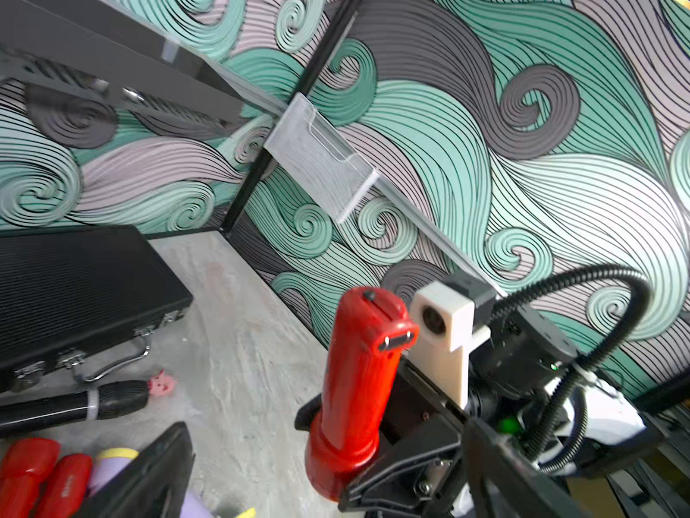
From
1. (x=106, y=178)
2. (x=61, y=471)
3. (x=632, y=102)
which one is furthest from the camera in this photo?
(x=632, y=102)

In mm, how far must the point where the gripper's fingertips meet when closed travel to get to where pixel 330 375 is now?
56

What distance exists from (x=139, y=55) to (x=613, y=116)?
79.1cm

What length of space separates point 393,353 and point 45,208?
0.641 m

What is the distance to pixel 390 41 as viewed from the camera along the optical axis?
690 millimetres

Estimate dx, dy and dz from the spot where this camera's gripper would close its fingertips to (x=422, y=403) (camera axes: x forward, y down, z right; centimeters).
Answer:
(11.4, 4.4, 6.1)

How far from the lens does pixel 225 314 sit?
2.118ft

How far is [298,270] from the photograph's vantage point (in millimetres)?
875

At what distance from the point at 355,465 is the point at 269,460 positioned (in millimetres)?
414

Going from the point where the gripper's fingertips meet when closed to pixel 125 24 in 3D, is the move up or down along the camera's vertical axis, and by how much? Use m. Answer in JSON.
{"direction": "up", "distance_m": 0.340}

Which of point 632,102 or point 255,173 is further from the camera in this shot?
point 255,173

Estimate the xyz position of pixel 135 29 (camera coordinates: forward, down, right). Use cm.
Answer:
(37.7, -29.0, -28.4)

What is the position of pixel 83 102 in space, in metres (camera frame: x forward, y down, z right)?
(0.417, -0.222, -0.397)

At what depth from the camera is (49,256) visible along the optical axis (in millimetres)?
410

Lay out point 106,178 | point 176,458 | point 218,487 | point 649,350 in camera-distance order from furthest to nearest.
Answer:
point 649,350 > point 106,178 > point 218,487 > point 176,458

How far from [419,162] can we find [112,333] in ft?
2.262

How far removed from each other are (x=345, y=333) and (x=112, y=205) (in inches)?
25.74

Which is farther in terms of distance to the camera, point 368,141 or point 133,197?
point 368,141

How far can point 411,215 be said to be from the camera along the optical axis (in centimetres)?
72.4

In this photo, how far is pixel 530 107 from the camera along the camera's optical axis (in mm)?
634

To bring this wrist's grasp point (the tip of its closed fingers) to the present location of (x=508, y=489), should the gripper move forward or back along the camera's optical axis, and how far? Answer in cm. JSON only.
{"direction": "back", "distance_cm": 2.1}

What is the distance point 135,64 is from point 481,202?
669 mm

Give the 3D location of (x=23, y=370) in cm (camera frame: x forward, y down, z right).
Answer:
(31.5, 12.4, -38.3)

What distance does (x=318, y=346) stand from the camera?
2.569 ft

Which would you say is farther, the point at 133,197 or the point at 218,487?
the point at 133,197

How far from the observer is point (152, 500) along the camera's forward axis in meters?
0.069

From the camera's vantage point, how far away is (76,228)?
1.532ft
